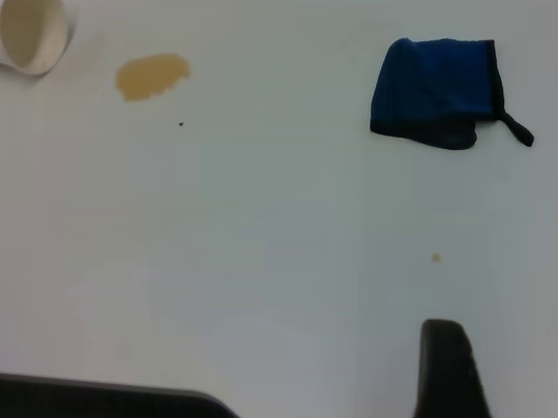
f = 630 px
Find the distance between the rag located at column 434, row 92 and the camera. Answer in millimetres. 599 mm
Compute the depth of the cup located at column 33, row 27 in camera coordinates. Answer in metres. 0.635 m
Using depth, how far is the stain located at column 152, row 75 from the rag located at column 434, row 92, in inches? 10.9 in
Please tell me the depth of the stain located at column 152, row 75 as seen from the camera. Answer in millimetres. 625 mm
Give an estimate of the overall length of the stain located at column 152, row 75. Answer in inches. 2.9 in
